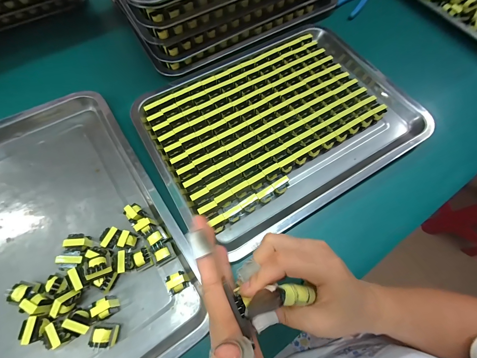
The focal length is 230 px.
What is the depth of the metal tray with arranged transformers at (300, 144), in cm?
34.8
